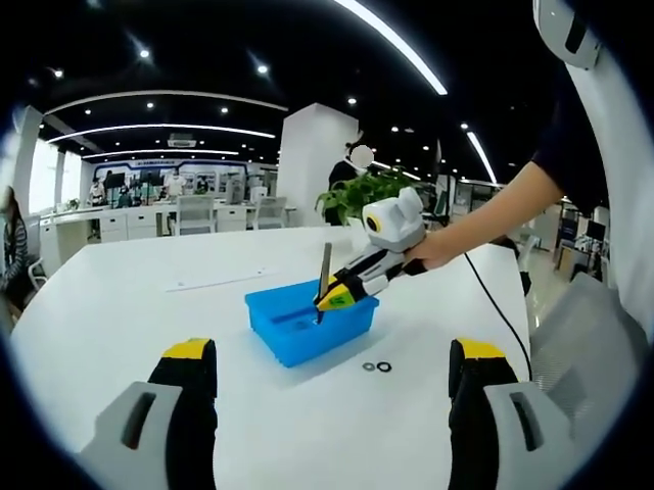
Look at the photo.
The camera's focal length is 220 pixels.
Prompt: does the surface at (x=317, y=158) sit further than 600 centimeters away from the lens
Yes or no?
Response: no

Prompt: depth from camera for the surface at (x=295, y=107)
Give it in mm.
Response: I'd say 3445 millimeters.

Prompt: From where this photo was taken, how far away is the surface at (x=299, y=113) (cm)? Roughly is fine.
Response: About 332 centimeters from the camera.

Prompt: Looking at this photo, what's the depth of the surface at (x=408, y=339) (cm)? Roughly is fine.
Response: It's 29 centimeters away.

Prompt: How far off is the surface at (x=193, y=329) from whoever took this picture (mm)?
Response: Close to 257 millimeters.

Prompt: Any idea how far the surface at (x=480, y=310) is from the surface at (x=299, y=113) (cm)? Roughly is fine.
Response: approx 397 centimeters

